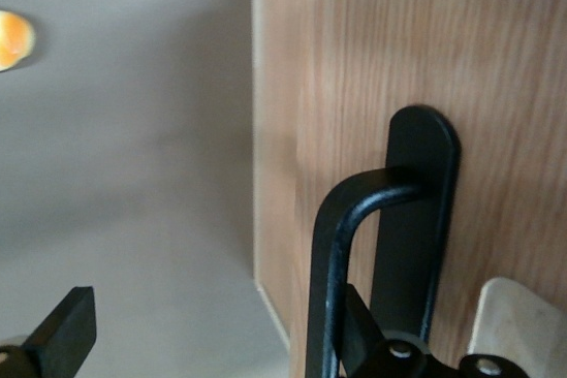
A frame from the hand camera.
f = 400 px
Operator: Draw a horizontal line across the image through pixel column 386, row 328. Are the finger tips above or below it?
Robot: above
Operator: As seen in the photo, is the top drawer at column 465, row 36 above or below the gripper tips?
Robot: above
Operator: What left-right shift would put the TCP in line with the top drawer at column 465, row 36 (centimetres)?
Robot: right 8.4 centimetres
